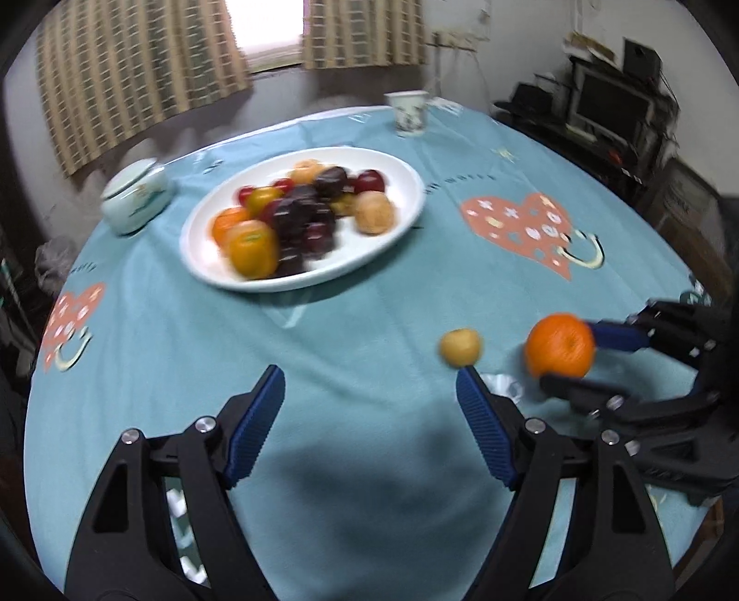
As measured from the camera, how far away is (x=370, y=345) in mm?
190

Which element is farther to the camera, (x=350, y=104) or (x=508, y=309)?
(x=350, y=104)

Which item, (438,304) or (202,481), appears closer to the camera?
(202,481)

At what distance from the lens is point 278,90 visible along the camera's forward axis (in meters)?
0.821

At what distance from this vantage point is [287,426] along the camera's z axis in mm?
155

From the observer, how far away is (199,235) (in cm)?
25.9

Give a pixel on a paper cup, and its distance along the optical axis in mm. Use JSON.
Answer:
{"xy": [409, 113], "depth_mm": 419}

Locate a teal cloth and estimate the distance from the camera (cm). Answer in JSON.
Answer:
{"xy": [370, 333], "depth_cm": 19.6}

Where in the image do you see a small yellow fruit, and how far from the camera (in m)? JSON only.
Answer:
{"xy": [461, 347], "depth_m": 0.166}

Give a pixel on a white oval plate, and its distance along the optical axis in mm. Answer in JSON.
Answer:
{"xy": [407, 217], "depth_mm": 225}

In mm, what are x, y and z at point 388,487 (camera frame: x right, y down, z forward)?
(10, 107, 129)

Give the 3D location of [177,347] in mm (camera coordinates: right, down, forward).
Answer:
(-157, 45, 191)

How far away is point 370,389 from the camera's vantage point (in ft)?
0.557

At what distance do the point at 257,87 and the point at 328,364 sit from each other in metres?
1.073

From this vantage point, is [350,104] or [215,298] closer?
[215,298]

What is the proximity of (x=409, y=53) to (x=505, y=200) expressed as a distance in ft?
2.837

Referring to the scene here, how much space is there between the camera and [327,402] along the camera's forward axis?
16.5 cm

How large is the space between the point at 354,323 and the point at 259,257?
0.081 meters

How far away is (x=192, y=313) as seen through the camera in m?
0.213

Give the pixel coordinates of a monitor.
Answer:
[610, 104]

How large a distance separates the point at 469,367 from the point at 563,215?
0.956 feet

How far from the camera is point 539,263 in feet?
0.766

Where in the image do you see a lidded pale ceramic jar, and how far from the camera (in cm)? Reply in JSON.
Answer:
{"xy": [134, 197], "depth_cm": 29.1}
